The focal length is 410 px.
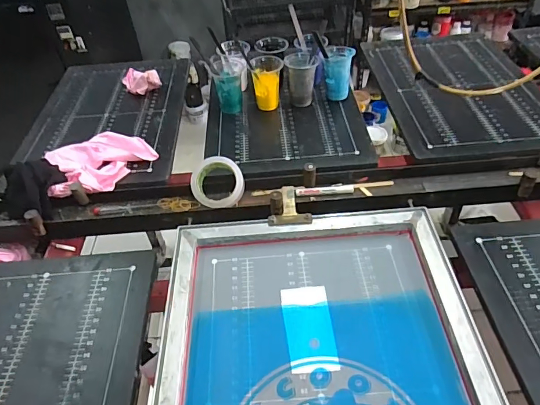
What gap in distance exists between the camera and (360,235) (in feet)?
2.57

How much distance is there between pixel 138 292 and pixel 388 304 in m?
0.43

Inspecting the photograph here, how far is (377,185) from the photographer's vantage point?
2.899 feet

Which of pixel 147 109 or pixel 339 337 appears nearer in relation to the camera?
pixel 339 337

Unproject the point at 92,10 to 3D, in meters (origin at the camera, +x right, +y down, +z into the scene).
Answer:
(-0.827, -0.892, 1.896)

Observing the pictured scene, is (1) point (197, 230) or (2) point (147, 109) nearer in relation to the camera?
(1) point (197, 230)

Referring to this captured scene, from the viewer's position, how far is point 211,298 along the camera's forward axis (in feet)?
2.31

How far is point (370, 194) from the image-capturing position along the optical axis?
0.85 metres

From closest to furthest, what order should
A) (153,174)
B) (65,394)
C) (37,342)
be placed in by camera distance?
(65,394), (37,342), (153,174)

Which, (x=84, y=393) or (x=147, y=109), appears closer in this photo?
(x=84, y=393)

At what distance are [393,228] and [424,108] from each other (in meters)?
0.46

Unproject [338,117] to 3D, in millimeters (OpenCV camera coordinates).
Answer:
(182, -227, 1092)

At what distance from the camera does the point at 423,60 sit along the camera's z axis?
4.115 ft

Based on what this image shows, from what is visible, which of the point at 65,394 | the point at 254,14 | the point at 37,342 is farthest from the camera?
the point at 254,14

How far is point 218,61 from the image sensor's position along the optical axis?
106.0cm

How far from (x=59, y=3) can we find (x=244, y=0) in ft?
3.86

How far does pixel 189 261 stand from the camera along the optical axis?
2.390 feet

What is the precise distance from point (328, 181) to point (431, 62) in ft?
2.09

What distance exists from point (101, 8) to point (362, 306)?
6.787 feet

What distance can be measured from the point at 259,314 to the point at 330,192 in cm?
31.4

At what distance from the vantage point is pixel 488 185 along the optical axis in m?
0.84

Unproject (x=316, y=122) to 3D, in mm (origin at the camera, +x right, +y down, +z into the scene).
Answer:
(120, -209, 1065)

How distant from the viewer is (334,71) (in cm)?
107.2
